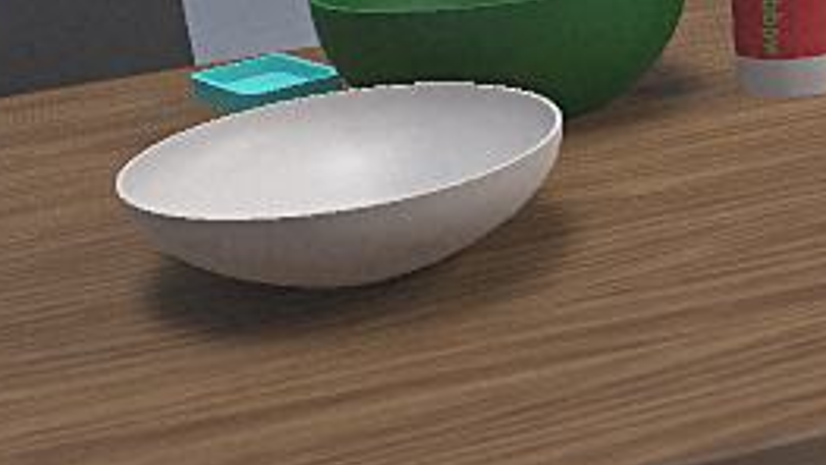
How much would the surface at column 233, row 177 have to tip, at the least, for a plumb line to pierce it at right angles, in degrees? 44
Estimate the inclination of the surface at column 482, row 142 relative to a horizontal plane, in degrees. 46
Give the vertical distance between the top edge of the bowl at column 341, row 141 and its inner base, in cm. 3.3
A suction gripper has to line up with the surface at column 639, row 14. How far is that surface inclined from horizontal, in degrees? 81
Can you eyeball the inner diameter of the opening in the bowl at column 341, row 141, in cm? 12.9
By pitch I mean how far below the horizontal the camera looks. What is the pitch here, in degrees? 19
